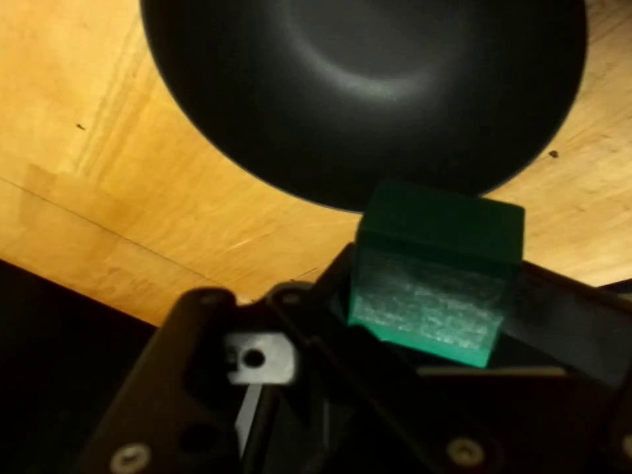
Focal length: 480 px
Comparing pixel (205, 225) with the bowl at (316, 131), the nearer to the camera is the bowl at (316, 131).
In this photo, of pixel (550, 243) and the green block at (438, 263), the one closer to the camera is the green block at (438, 263).
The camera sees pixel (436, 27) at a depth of 254 millimeters.
